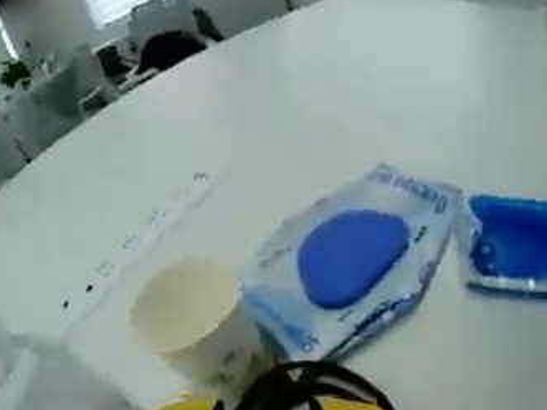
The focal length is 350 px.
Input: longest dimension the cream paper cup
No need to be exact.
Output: Around 9 centimeters.
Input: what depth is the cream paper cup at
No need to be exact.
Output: Around 20 centimeters.
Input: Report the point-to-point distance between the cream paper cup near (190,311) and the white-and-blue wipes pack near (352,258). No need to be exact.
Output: Around 14 centimeters.
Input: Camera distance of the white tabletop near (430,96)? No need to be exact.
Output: Around 49 centimeters.
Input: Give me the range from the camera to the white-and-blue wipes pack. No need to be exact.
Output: Around 28 centimeters.
